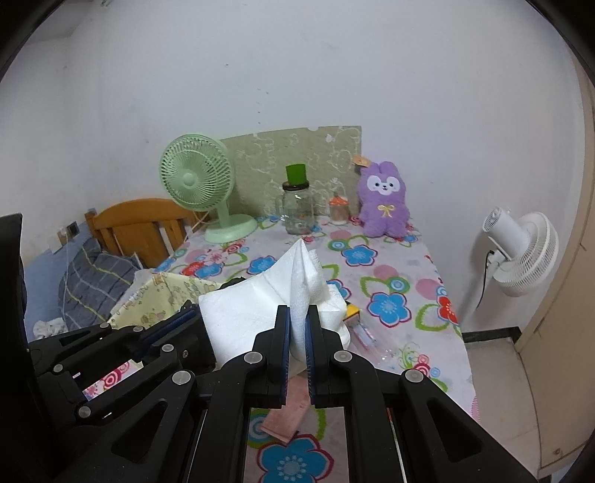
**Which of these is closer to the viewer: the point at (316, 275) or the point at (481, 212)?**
The point at (316, 275).

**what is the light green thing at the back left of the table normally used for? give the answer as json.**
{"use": "blowing air to keep people cool"}

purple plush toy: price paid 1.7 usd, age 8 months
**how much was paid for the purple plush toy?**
1.7 usd

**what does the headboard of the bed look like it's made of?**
it looks like it's made of wood.

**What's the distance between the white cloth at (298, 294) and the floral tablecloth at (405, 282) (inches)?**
14.5 inches.

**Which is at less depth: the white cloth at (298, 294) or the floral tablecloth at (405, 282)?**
The white cloth.

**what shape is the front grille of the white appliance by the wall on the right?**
the grille is round.

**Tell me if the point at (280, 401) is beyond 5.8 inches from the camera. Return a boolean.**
False

